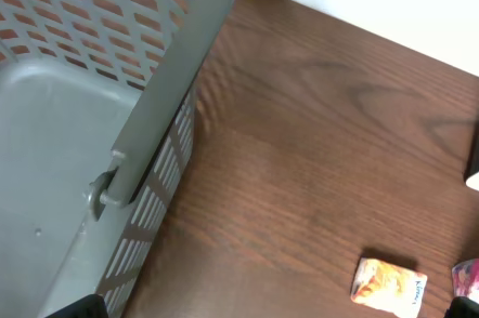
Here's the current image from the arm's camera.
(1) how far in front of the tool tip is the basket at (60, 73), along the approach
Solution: 34.5 cm
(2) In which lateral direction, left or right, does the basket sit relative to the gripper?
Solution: left
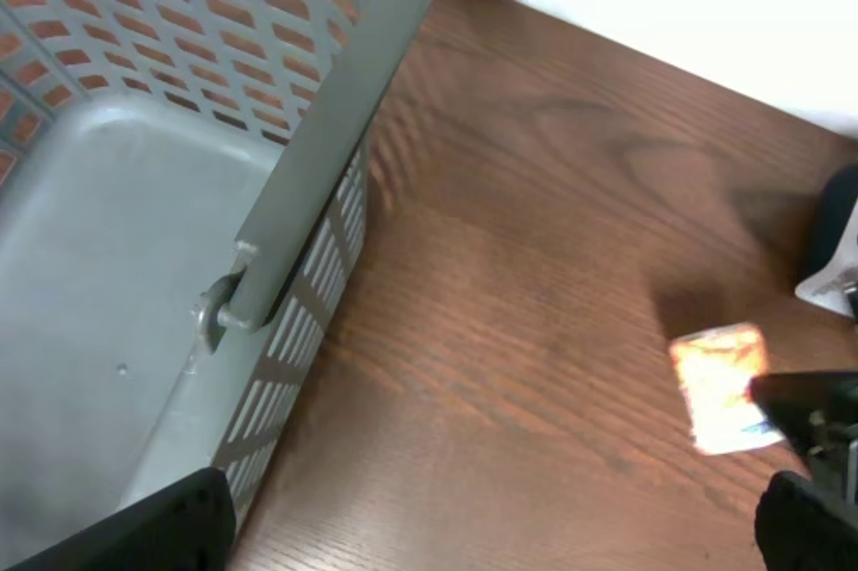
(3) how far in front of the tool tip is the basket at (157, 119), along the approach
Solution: 35.5 cm
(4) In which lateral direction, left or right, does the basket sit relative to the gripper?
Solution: left
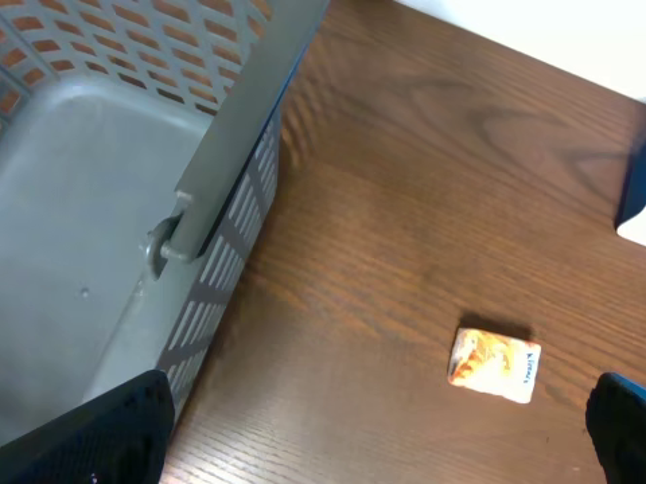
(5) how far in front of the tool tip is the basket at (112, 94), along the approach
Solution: 35.6 cm
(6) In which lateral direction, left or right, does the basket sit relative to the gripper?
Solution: left
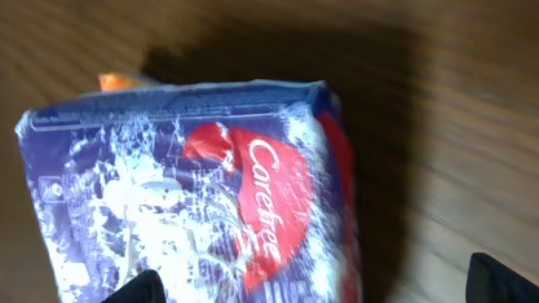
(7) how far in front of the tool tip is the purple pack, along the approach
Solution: 5.0 cm
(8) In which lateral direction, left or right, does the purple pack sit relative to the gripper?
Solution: left
